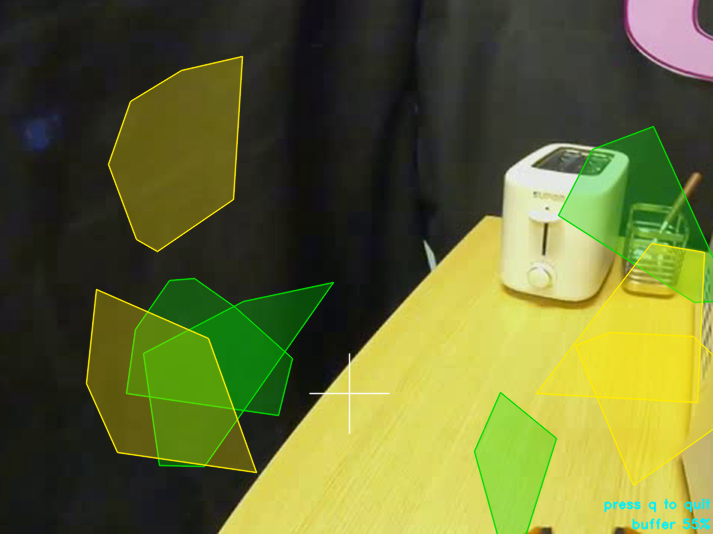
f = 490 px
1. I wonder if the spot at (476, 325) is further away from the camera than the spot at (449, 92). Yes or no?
No
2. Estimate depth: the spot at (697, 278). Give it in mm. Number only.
521
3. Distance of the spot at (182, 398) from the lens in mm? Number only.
516
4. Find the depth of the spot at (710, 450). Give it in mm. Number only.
228
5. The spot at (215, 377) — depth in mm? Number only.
551
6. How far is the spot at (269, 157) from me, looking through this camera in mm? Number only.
562
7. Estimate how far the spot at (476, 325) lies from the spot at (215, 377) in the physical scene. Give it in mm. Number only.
317
